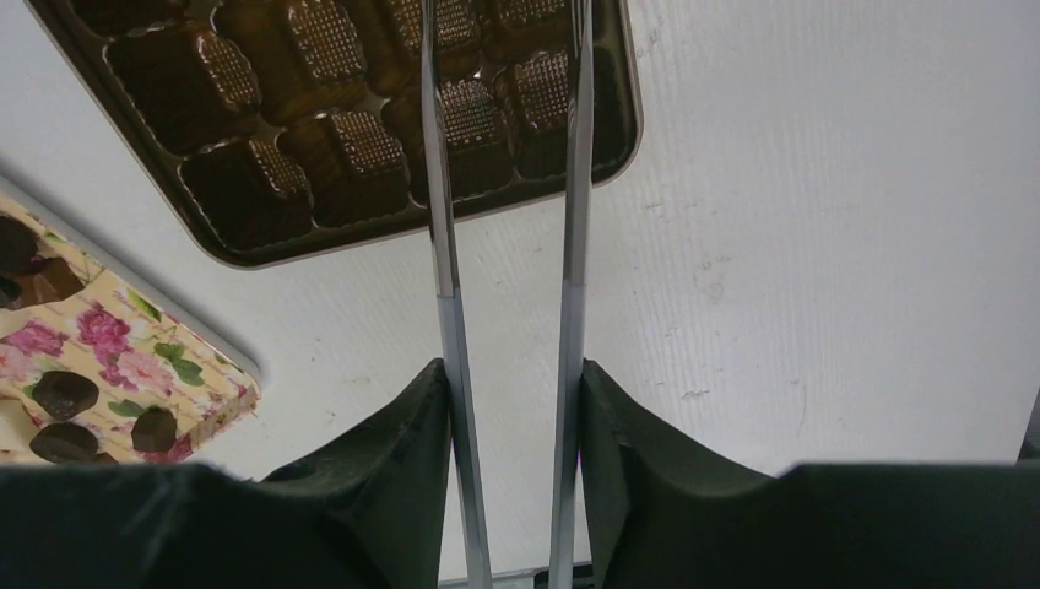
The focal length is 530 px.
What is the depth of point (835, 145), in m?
0.243
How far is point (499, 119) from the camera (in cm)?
21.2
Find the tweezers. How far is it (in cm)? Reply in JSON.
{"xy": [583, 183], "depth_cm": 19.2}
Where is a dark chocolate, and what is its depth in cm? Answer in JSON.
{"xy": [63, 392], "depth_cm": 32.1}
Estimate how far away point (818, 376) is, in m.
0.321
